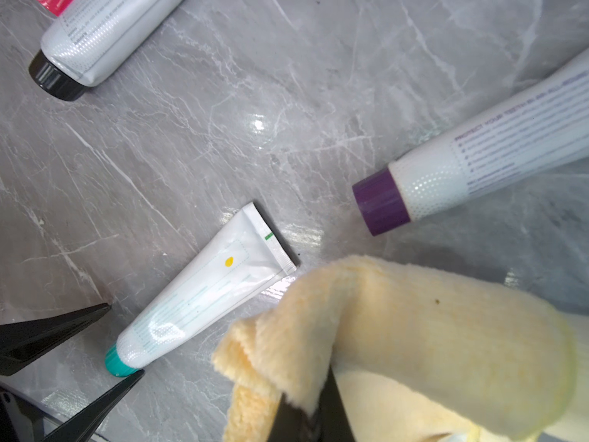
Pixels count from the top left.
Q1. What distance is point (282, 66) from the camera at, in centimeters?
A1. about 14.8cm

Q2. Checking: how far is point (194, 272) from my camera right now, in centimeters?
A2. about 18.7cm

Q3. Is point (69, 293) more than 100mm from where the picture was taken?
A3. yes

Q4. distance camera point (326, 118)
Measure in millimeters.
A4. about 144mm

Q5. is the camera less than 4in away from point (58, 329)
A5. no

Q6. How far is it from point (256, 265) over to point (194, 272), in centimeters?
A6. about 4.8cm

